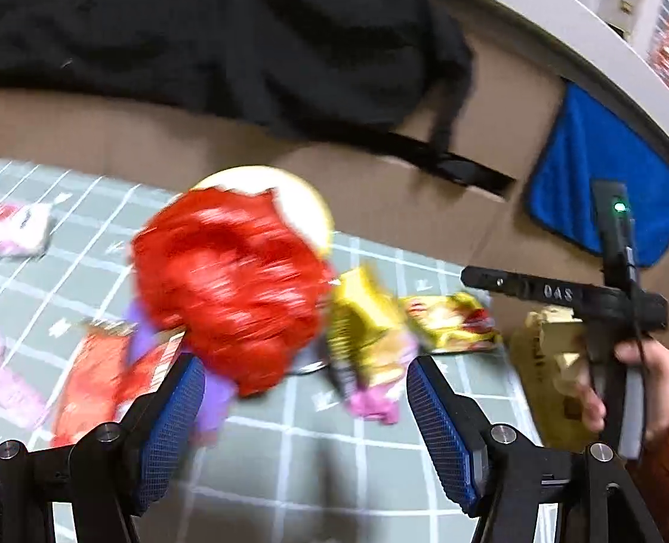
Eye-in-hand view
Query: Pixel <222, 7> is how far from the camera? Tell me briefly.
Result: About 23.2 centimeters.
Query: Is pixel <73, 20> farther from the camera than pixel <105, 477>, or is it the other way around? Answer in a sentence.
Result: The farther one is pixel <73, 20>.
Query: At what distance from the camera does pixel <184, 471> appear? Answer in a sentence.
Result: It's about 16.5 centimeters away.
